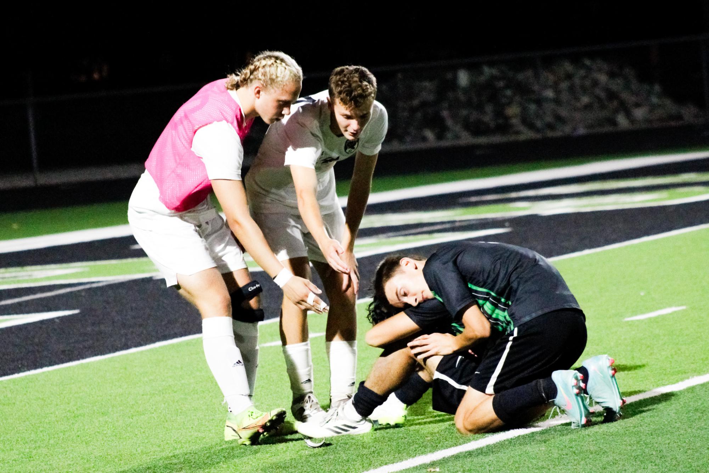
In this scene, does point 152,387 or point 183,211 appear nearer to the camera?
point 183,211

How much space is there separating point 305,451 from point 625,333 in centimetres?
464

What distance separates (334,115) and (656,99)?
45.3m

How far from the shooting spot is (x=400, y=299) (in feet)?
35.6

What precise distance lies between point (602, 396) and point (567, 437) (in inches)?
12.4

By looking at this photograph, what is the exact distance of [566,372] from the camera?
33.2 feet

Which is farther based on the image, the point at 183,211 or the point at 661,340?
the point at 661,340

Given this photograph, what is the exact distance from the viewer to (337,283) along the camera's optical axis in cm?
1184

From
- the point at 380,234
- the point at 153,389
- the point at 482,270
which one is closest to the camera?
the point at 482,270

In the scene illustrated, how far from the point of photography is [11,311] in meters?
20.2

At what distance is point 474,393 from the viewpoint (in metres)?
10.7

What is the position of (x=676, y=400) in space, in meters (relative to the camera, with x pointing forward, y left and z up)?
(11.02, -1.57, -0.80)

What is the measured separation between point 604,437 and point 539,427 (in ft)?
2.24

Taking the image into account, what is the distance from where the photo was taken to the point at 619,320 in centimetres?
1568

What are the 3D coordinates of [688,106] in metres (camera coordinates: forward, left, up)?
(54.47, -8.06, 3.14)

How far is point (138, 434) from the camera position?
38.2 feet

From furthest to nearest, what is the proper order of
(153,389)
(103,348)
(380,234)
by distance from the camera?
(380,234) > (103,348) > (153,389)

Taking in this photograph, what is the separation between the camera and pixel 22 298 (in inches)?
851

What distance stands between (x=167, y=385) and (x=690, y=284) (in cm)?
535

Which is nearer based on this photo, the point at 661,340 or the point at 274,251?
the point at 274,251

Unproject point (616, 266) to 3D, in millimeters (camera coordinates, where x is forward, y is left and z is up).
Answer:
(20000, -2318, -268)

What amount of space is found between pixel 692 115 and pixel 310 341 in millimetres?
39609

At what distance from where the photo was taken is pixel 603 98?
55.9 m
